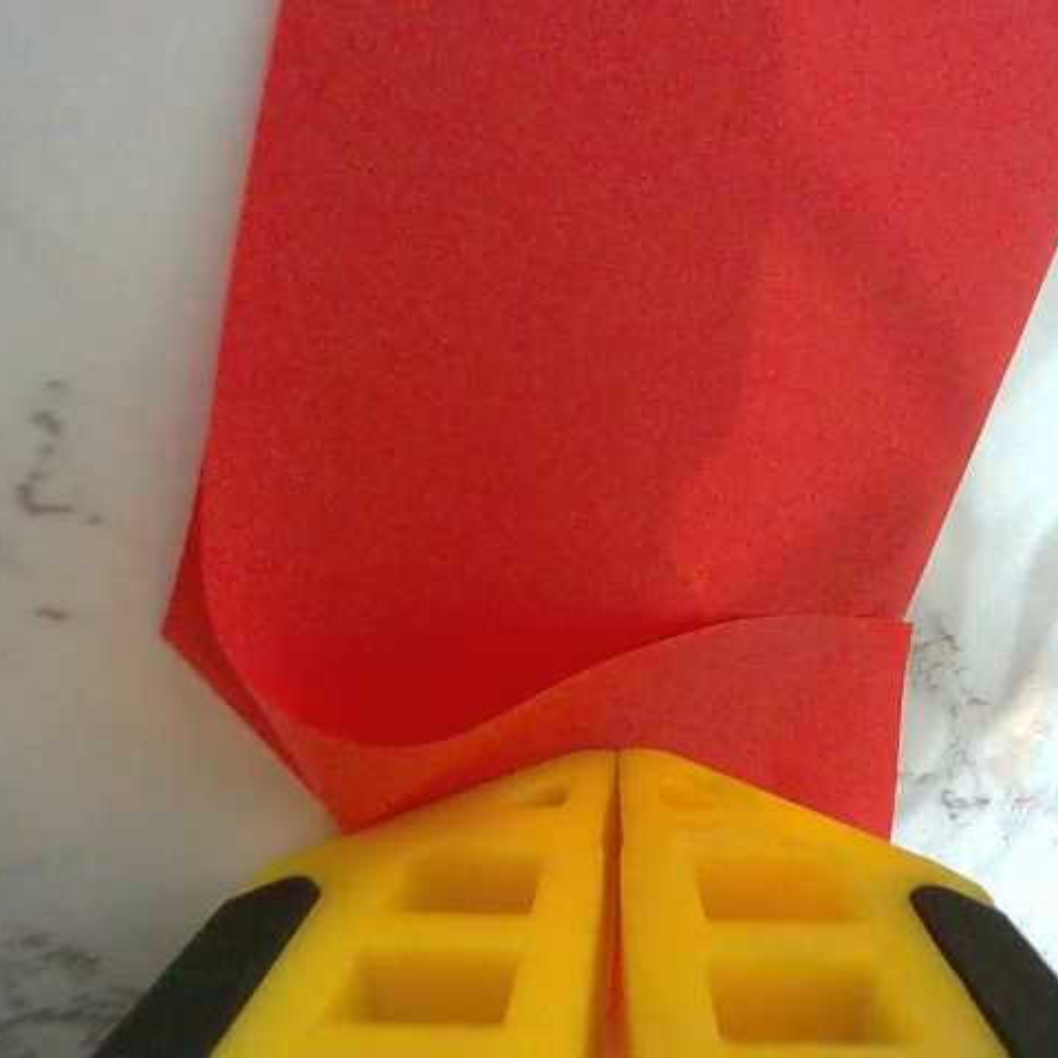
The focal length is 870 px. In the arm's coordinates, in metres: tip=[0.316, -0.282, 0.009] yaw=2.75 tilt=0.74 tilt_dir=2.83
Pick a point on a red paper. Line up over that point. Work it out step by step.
Red paper: at (629, 303)
Where the gripper would land: (612, 794)
Error right in the image ~ 0.000 m
Error up in the image ~ 0.054 m
Image right, in the arm's axes = (cos(yaw), sin(yaw)) = (cos(2.75), sin(2.75)) = (-0.924, 0.382)
Image up, in the arm's axes = (-sin(yaw), cos(yaw)) = (-0.382, -0.924)
Move = error right * image right + error up * image up = 0.000 * (-0.924, 0.382) + 0.054 * (-0.382, -0.924) = (-0.021, -0.050) m
Target = tip + move = (0.316, -0.282) + (-0.021, -0.050) = (0.295, -0.332) m
Distance to move = sqrt((-0.021)**2 + (-0.050)**2) = 0.054 m
Lined up before the move (within 0.02 m)? 0.054 >= 0.02, so no
